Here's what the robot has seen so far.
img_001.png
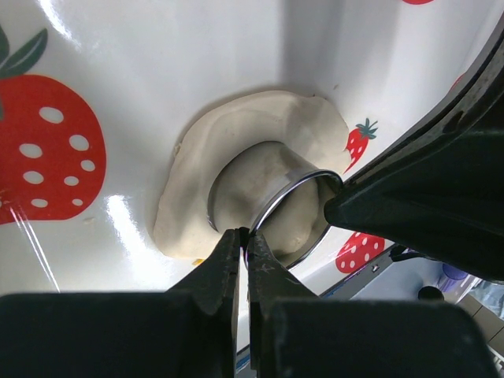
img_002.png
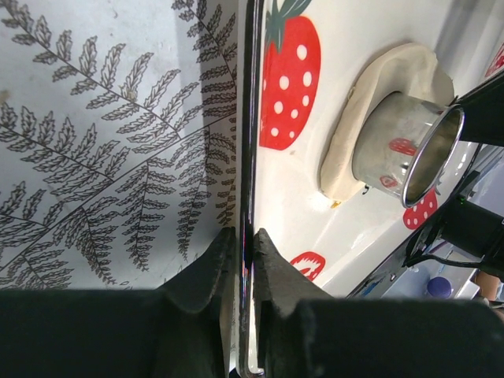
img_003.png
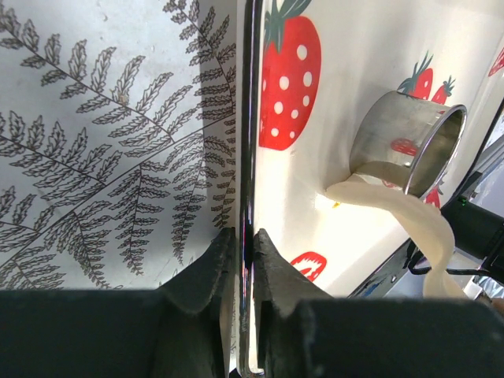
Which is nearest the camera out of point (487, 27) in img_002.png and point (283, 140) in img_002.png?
That's point (283, 140) in img_002.png.
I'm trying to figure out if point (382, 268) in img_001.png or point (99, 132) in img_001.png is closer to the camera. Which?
Point (99, 132) in img_001.png is the nearer one.
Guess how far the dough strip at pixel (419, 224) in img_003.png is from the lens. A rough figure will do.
That's 15 centimeters.
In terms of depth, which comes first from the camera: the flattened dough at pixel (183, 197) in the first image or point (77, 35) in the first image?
That would be point (77, 35) in the first image.
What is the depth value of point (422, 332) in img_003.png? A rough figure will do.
Somewhere near 3 centimeters.
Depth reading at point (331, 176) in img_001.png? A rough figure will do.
It's roughly 16 centimeters from the lens.
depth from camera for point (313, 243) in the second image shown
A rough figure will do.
Roughly 21 centimeters from the viewpoint.
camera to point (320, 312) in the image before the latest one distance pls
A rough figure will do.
Point (320, 312) in the image before the latest one sits about 3 centimeters away.
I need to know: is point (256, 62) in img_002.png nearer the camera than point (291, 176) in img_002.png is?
yes
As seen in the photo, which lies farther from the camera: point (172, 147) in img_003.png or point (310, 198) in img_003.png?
Point (310, 198) in img_003.png is deeper.
